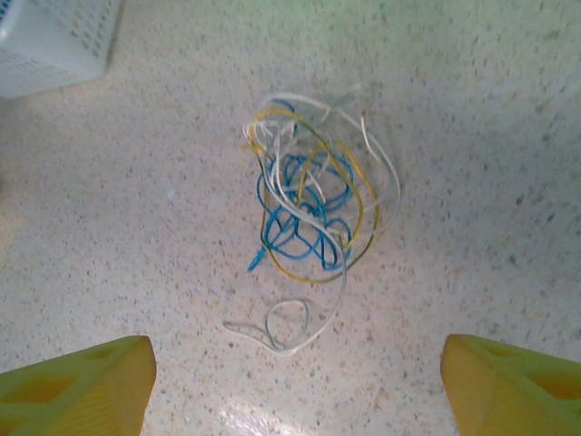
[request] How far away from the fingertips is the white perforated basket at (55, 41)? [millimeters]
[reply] The white perforated basket is 378 millimeters away.
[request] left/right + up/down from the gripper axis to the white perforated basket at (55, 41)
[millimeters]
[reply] The gripper should go 221 millimeters to the left and 78 millimeters up.
